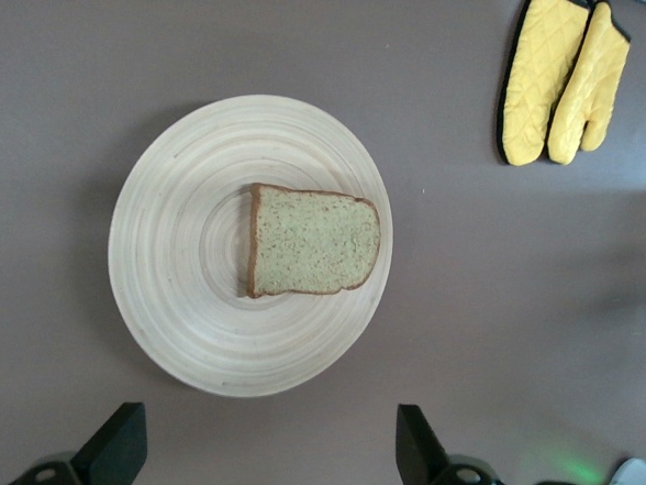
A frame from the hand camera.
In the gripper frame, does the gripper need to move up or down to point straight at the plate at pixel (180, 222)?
up
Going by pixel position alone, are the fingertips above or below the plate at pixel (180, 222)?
below
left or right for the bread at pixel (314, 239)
right
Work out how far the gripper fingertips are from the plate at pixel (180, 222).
around 283 mm
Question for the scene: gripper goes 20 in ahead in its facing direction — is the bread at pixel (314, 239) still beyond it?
no
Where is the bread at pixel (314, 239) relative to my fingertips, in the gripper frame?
right 28 mm, up 68 mm, forward 296 mm
